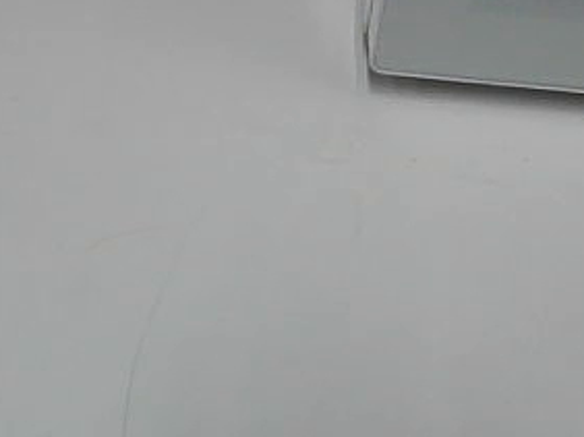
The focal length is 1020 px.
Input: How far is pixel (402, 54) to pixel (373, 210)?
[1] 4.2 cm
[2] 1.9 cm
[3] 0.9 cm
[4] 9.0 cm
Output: 4
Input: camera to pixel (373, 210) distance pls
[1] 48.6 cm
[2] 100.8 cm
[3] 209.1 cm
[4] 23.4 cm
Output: 1
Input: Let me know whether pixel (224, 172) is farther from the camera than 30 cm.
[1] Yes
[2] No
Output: 1
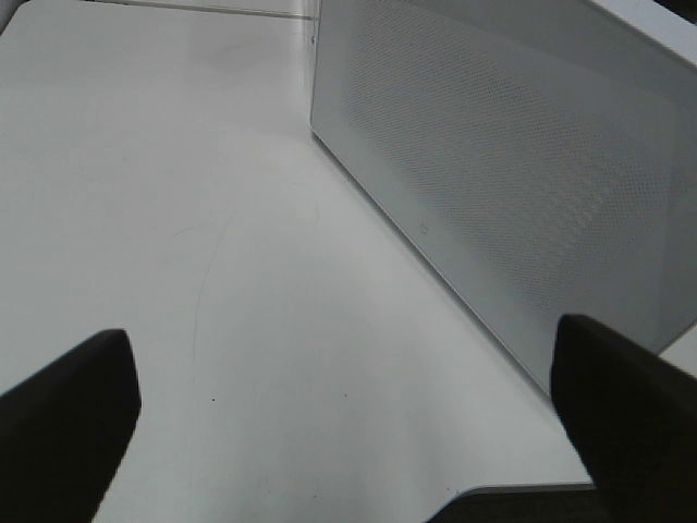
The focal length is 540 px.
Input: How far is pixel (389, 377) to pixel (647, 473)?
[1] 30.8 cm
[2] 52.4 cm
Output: 1
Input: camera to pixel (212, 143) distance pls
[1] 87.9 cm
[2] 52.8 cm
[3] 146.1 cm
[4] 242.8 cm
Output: 2
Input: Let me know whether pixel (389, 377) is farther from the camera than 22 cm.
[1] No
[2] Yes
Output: 2
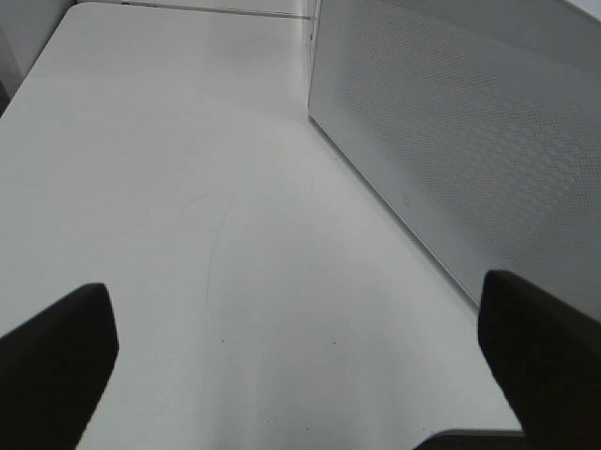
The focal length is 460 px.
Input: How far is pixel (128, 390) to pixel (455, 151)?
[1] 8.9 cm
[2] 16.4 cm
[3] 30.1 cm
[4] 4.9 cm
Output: 3
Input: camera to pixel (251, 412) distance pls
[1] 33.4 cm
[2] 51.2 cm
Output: 1
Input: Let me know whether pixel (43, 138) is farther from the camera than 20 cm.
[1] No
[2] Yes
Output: 2
